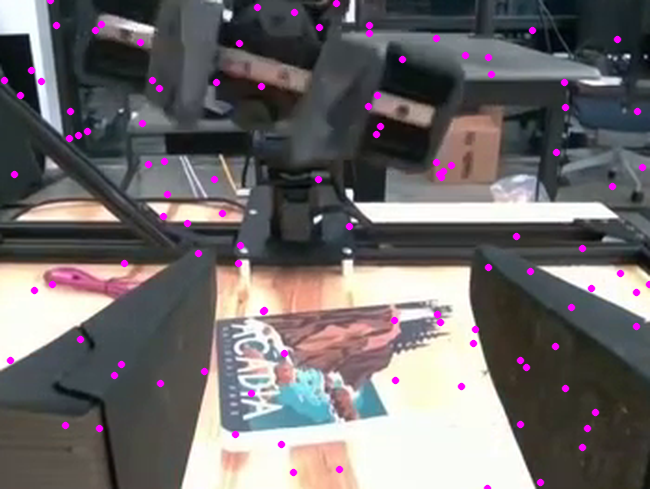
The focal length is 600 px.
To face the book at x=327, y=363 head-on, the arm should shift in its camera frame down.
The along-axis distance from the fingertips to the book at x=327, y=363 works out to 282 millimeters.
